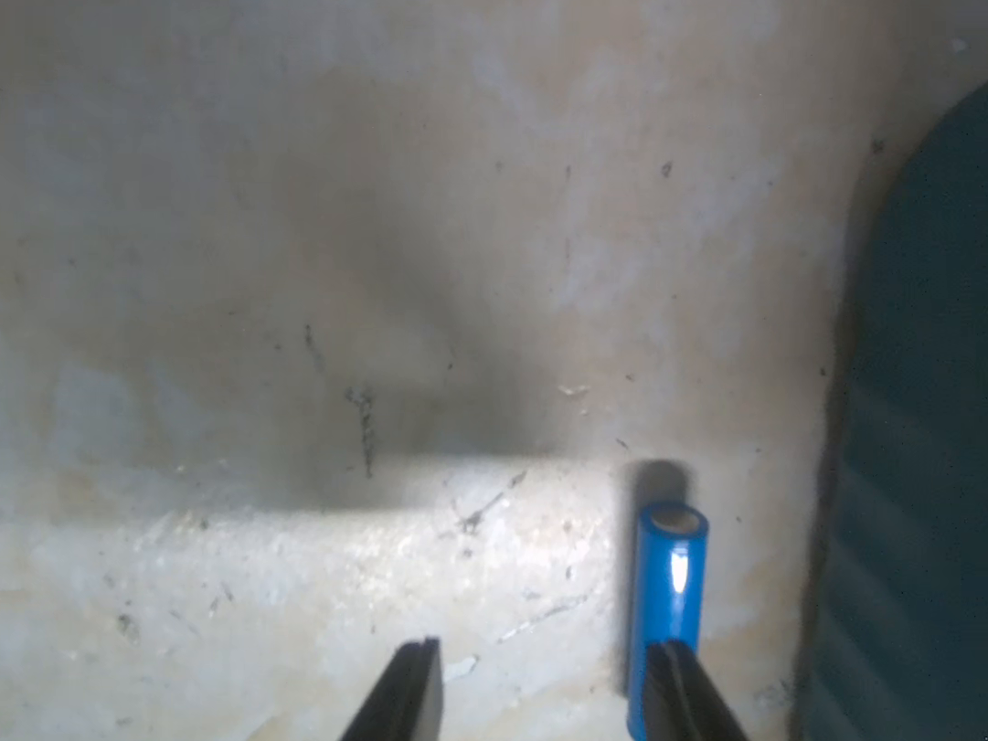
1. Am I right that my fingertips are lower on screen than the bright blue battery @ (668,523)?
yes
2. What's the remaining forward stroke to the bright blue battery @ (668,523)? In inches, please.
around 1.1 inches
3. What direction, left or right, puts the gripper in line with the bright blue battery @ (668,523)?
right
